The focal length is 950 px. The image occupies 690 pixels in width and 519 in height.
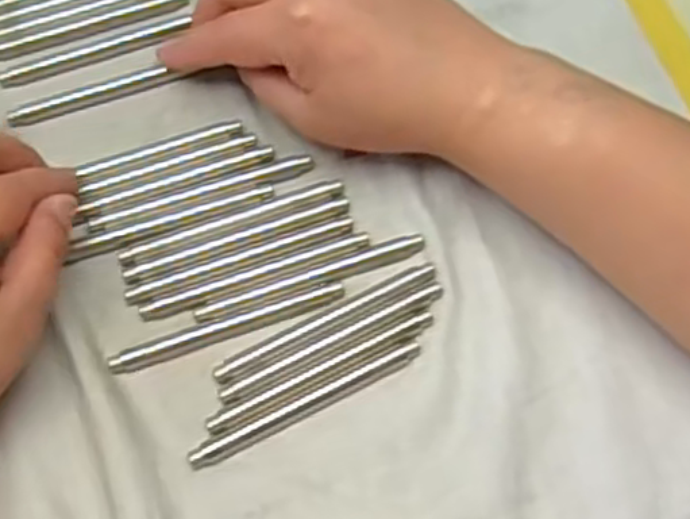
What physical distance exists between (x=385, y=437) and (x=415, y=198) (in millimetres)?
98

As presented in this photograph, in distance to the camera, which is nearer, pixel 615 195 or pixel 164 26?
pixel 615 195

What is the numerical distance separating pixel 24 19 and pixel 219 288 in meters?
0.160

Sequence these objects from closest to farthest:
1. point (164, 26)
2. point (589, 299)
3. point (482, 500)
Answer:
point (482, 500), point (589, 299), point (164, 26)

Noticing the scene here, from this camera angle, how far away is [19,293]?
31.9 cm

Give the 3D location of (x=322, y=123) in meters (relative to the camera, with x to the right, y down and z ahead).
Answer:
(-0.009, -0.053, 0.370)

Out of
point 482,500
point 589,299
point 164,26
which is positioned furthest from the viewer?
point 164,26

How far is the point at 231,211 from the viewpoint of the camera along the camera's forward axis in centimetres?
38.4

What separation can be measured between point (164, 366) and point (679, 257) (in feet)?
0.623

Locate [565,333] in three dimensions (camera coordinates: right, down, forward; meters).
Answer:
(0.083, 0.027, 0.374)

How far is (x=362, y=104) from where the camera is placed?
354 millimetres

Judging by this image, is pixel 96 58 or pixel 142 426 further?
pixel 96 58

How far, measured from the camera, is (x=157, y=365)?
359 mm

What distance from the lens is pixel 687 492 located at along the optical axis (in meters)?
0.355

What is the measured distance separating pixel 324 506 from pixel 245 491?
2.9 centimetres

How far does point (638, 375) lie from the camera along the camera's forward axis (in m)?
0.370

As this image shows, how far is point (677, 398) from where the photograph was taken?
0.367m

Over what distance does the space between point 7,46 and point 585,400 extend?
11.21 inches

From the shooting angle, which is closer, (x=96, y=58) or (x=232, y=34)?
(x=232, y=34)

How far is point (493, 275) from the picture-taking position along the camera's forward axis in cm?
38.0

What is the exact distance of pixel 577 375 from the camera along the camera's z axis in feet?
1.209

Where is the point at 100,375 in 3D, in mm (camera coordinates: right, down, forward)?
(-91, 43, 352)

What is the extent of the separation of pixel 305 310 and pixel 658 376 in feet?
0.437
